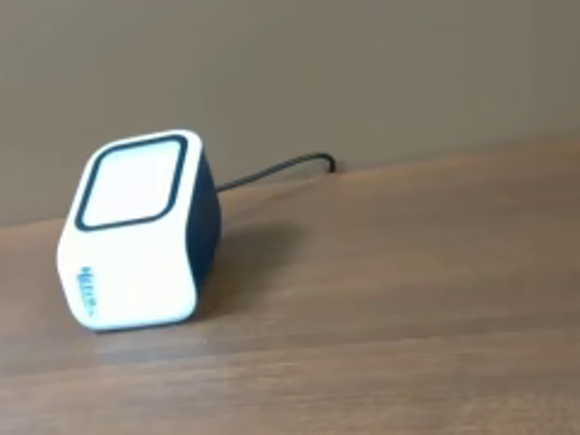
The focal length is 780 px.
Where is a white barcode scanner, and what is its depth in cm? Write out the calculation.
Pixel: (143, 219)
Edge pixels: (62, 241), (219, 220)
Apparent size = √((219 − 62)² + (241 − 220)²) = 158 px
Actual size ≈ 10.4 cm
Depth = focal length × actual size / apparent size = 780 × 10.4 / 158 = 51.3 cm
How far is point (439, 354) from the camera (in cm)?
40.6
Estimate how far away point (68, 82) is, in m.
0.64
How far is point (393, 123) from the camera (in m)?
0.61
